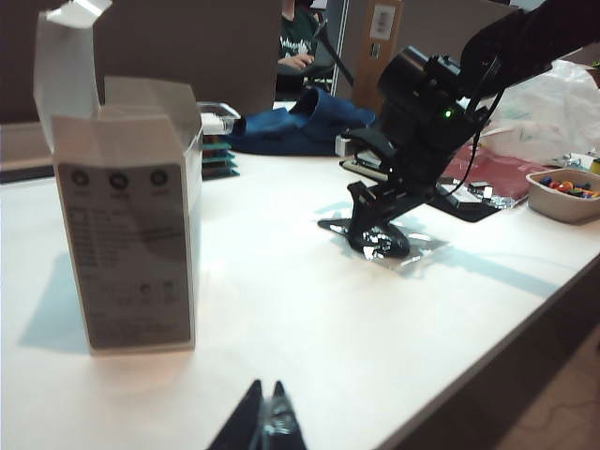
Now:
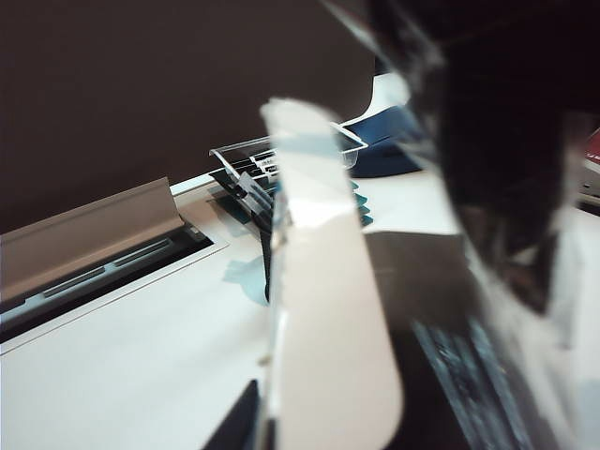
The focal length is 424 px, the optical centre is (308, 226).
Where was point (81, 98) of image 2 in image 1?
[24, 42]
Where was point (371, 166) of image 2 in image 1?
[251, 144]
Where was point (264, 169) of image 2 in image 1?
hidden
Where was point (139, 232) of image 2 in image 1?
[50, 156]
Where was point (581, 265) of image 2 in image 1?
hidden
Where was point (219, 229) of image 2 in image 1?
hidden
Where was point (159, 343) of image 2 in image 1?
[43, 210]
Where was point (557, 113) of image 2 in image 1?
moved
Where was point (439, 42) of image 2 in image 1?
moved
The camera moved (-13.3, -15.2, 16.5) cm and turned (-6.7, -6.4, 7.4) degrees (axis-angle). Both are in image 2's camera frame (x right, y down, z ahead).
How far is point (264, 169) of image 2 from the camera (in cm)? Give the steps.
Match in image 1: hidden, so can't triangulate
Estimated depth ≈ 51.5 cm
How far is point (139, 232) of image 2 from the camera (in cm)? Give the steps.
Match in image 1: (50, 156)
Lens distortion: small
Without the rotation = (50, 156) rotated by (6.7, 6.4, -7.4) degrees = (97, 140)
Disparity in y = 140 − 232 = -92 px
Pixels from centre = 140 − 226 = -86 px
Depth = (focal length × move down − pixels from centre × move ahead) ÷ disparity = (424 × (-15.2) − (-86) × 16.5) ÷ (-92) = (-6444.8 − (-1419)) ÷ (-92) = -5025.8 ÷ (-92) = 54.6 cm
